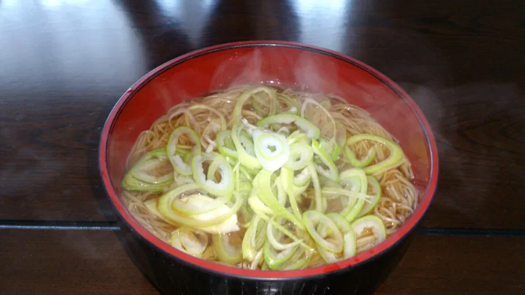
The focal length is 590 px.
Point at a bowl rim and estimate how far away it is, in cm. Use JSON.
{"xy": [270, 274], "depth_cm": 24.2}
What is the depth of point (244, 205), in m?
0.309
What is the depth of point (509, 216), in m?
0.336
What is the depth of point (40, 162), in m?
0.360
